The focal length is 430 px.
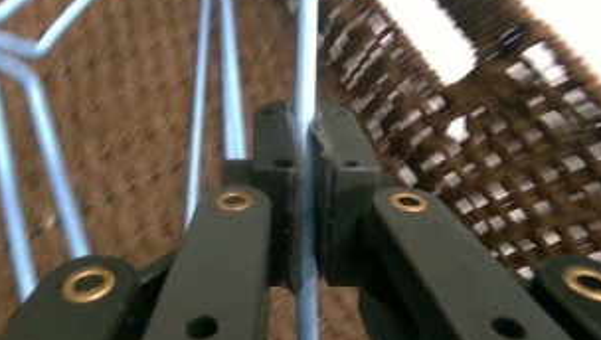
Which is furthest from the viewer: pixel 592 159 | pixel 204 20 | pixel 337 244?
pixel 204 20

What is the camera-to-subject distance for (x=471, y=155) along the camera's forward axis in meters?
0.208

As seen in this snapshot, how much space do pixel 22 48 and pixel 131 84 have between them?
5.6 centimetres

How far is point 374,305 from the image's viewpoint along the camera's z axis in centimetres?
8.2

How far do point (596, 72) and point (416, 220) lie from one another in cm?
13.2

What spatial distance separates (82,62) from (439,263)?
0.213 meters

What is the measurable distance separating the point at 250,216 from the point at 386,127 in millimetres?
181

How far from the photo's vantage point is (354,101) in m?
0.256

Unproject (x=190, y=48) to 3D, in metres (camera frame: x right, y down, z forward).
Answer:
(-0.063, -0.069, 0.241)

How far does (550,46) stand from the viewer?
0.169 metres

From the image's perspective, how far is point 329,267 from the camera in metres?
0.092

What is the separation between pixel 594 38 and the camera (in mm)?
388

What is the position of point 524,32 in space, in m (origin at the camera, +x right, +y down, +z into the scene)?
(0.087, -0.053, 0.173)

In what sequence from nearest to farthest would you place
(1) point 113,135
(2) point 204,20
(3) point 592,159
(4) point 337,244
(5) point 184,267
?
(5) point 184,267, (4) point 337,244, (3) point 592,159, (1) point 113,135, (2) point 204,20

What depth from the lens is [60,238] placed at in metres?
0.179

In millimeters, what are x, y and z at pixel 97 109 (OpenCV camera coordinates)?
(-102, -30, 208)

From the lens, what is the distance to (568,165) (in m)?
0.179

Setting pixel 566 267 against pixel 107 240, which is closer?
pixel 566 267

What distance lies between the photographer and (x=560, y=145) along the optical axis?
0.587 feet

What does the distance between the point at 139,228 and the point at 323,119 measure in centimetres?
12.4

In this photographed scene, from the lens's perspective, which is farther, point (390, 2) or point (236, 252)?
point (390, 2)

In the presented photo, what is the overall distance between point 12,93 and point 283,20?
6.27 inches

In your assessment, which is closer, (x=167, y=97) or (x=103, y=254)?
(x=103, y=254)
